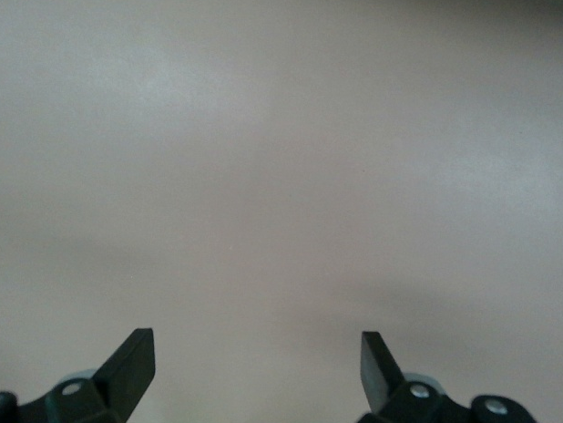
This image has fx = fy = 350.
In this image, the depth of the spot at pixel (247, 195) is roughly 55.3 cm.
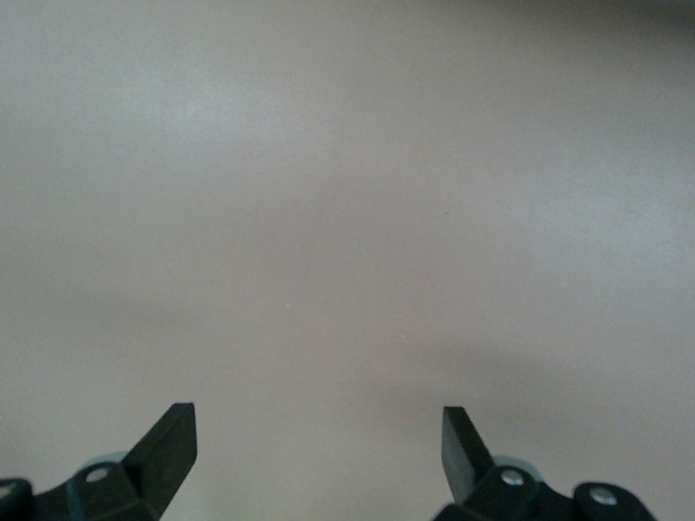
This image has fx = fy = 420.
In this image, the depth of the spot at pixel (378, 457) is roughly 58.1 cm.
